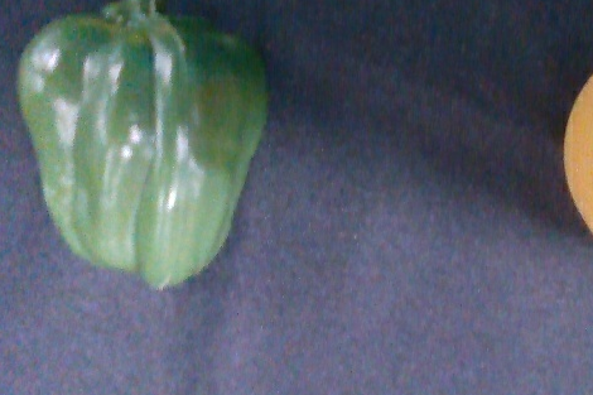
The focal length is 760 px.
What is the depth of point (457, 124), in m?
0.187
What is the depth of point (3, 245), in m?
0.191
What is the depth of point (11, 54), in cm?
19.0
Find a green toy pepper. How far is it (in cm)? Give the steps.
Location: (140, 162)
Edges: (28, 46), (235, 206)
Span in pixels = √((235 - 28)² + (206 - 46)²) = 262 px
Physical span ≈ 5.2 cm
Distance from the camera = focal length × physical span / span in pixels = 760 × 5.2 / 262 = 15.1 cm
